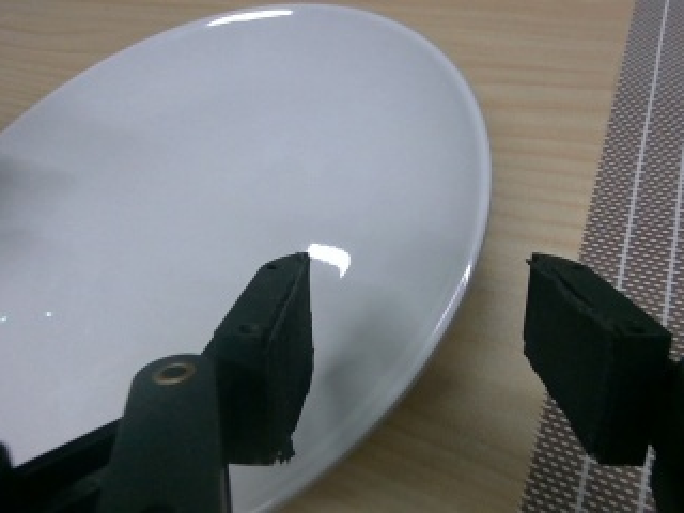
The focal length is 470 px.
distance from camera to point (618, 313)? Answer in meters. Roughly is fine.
0.07
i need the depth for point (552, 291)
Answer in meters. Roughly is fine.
0.08
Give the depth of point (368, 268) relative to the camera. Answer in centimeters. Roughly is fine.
15
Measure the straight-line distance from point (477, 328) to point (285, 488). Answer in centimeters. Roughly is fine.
7
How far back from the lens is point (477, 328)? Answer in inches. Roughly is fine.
5
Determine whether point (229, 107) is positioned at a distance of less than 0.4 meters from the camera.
Yes
